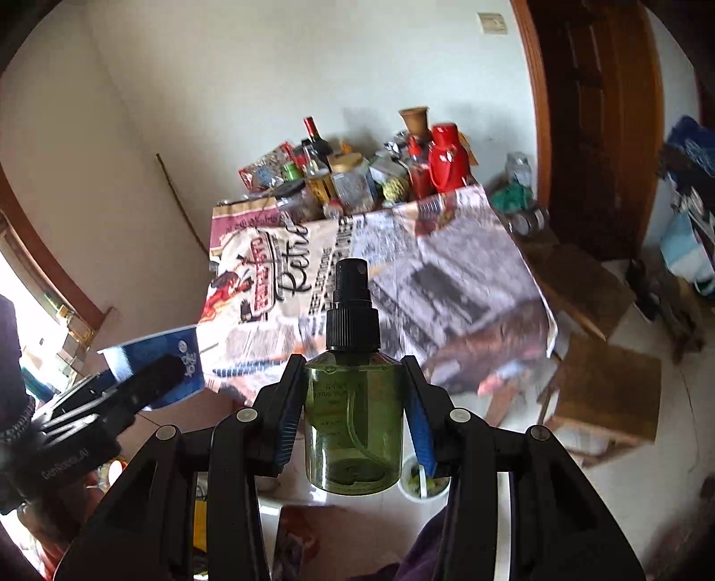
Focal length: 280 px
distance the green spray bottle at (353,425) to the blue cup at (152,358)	116 millimetres
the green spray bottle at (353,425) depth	92 millimetres
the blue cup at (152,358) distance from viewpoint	123 millimetres
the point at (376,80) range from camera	704 millimetres
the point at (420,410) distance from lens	85 millimetres
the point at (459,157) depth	553 millimetres
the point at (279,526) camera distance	522 millimetres
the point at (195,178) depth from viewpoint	991 millimetres
